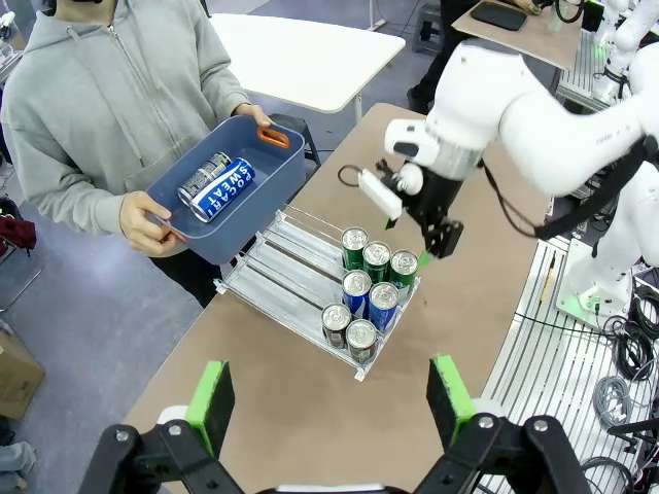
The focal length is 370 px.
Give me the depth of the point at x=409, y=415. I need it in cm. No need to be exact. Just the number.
64

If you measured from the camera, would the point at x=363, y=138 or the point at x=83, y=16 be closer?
point at x=83, y=16

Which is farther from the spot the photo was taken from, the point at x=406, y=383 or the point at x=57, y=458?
point at x=57, y=458

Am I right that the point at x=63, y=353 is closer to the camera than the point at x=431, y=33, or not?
yes

